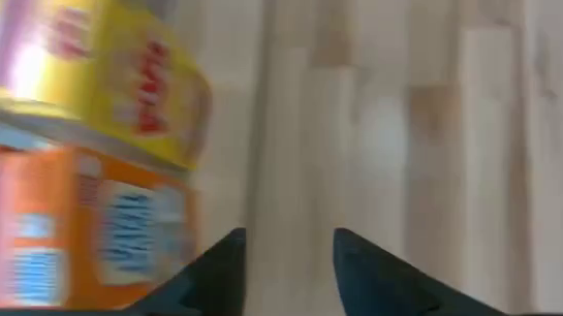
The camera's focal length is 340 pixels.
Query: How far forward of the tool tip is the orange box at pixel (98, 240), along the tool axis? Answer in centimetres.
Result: 3.0
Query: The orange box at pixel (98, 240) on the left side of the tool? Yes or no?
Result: Yes.
